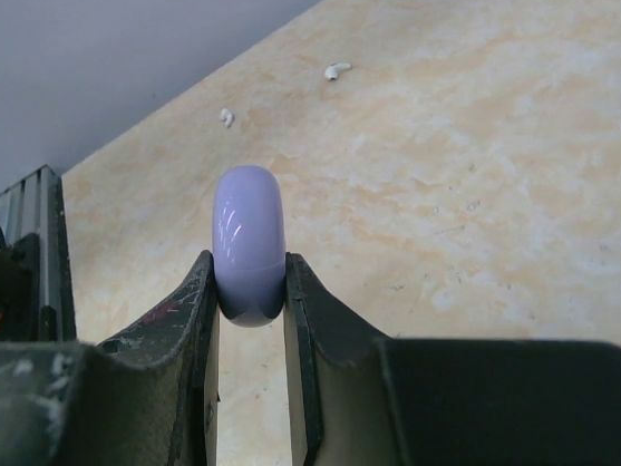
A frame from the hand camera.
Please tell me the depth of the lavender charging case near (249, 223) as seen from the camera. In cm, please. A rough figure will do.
Close to 12 cm.

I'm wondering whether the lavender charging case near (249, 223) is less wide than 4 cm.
yes

